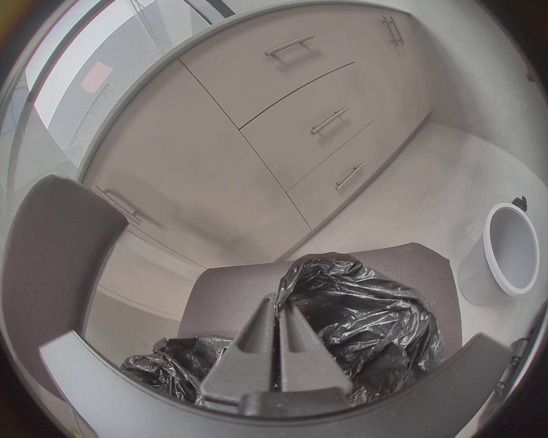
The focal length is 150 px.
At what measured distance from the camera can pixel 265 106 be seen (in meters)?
0.298

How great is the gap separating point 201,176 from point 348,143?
0.469 meters

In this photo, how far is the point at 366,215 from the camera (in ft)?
1.963

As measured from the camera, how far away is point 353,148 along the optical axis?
1.503 feet

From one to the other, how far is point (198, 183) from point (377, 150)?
0.673m

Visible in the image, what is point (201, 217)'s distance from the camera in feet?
1.247

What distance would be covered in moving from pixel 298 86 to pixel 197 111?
0.255 m

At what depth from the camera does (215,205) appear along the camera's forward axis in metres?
0.380

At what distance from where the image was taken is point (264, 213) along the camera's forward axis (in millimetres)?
457

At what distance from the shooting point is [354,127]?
414 mm

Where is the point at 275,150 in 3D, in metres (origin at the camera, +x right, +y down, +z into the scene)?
(0.005, -0.181, 0.367)

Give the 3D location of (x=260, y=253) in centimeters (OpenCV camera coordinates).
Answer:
(-4.8, 12.7, 54.2)

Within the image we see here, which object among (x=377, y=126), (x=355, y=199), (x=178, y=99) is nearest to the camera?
(x=178, y=99)

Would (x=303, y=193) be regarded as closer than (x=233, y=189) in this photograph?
No

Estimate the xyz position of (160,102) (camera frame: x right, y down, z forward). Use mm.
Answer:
(-234, -243, 207)

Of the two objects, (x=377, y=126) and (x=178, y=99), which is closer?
(x=178, y=99)

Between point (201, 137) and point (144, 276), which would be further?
point (144, 276)

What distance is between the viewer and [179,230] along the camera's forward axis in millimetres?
373

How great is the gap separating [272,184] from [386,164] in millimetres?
715

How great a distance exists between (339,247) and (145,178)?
696 millimetres

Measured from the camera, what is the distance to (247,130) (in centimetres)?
31.4

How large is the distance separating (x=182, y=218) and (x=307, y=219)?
41.7cm

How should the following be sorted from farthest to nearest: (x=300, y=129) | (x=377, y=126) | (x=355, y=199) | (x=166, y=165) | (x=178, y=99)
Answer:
(x=355, y=199) > (x=377, y=126) > (x=300, y=129) > (x=166, y=165) > (x=178, y=99)
